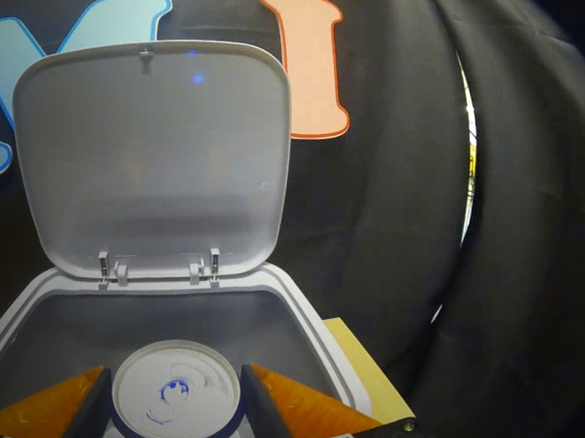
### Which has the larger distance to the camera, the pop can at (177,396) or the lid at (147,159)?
lid

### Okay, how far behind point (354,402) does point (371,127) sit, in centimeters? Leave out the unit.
41.4

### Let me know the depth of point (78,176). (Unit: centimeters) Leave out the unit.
17.3

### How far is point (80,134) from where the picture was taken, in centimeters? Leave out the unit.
16.1

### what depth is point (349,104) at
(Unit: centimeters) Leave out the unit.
50.1

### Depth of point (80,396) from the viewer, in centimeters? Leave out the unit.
8.6

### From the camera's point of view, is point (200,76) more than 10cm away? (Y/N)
Y.

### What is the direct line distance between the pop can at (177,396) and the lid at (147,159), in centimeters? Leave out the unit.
16.5

